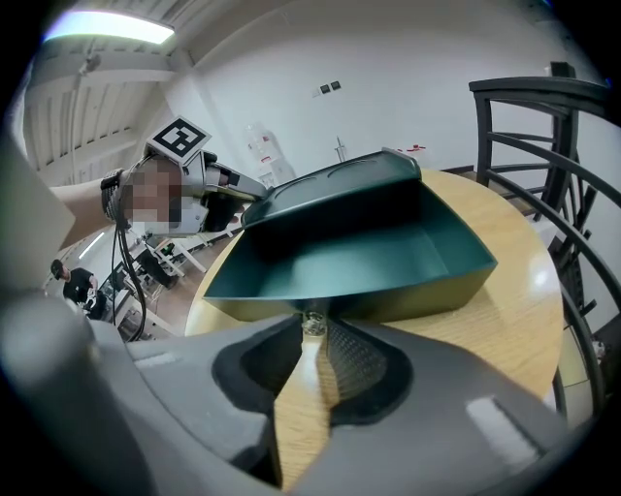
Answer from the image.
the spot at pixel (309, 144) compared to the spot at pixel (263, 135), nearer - the spot at pixel (263, 135)
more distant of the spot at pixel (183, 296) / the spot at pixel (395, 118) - the spot at pixel (183, 296)
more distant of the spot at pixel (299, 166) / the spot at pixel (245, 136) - the spot at pixel (299, 166)
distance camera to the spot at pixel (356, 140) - 1.41 metres
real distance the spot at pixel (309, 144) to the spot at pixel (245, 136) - 0.71 metres
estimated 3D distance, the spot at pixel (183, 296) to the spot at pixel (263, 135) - 2.34 metres
